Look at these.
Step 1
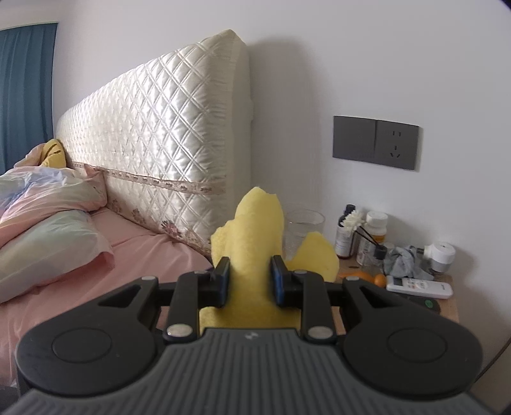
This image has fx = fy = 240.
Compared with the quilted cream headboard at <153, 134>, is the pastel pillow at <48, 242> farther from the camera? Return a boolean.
False
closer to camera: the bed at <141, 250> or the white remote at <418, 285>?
The white remote.
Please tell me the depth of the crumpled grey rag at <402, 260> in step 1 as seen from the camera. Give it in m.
Approximately 0.386 m.
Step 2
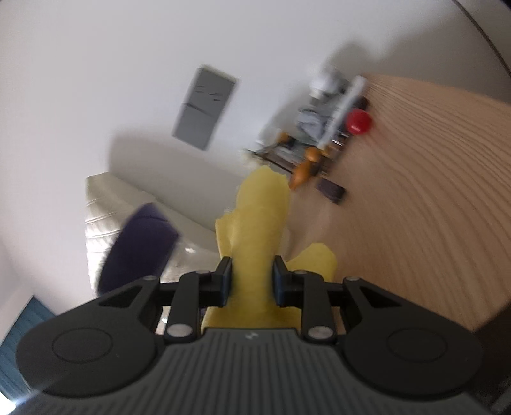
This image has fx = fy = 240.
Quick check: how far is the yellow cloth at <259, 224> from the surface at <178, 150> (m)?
Approximately 0.474 m.
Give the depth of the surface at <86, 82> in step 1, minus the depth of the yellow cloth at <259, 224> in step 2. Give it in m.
0.864 m.
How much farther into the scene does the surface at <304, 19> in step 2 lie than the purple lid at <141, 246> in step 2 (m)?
Approximately 0.189 m.
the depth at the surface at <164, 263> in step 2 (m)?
Approximately 0.176 m.
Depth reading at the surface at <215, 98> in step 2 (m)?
Approximately 0.481 m.
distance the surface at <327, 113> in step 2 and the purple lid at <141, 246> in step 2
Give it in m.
Approximately 0.364 m.
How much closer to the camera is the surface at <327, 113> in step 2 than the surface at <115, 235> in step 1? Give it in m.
0.217 m.
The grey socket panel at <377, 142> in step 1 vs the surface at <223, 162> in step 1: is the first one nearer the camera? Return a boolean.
True
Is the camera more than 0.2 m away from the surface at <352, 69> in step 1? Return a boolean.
True
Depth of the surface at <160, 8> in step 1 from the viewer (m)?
Approximately 0.589 m.
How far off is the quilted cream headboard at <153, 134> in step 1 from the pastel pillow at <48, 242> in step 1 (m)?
Approximately 0.366 m.
